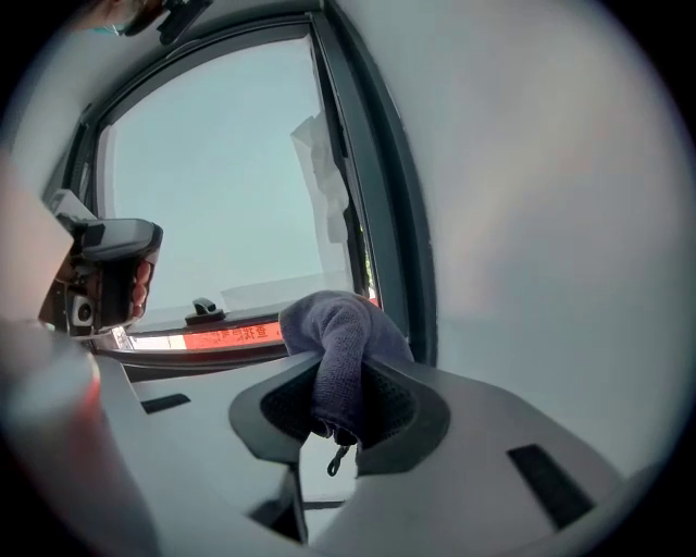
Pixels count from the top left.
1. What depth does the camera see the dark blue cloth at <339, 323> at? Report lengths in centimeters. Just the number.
9.9
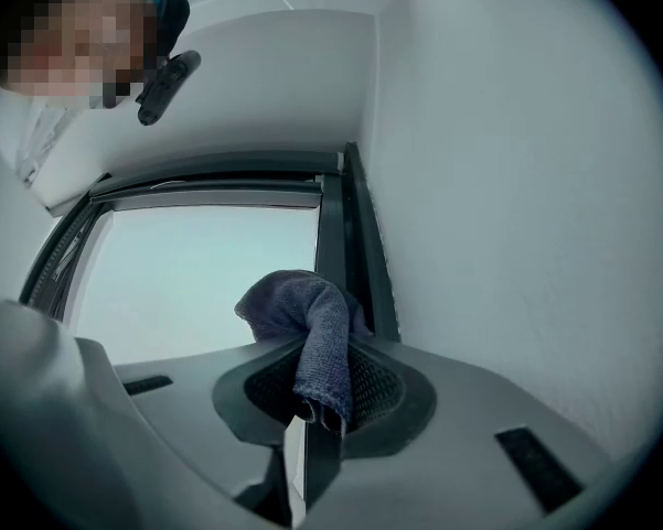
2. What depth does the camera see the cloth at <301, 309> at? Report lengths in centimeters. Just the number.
10.8
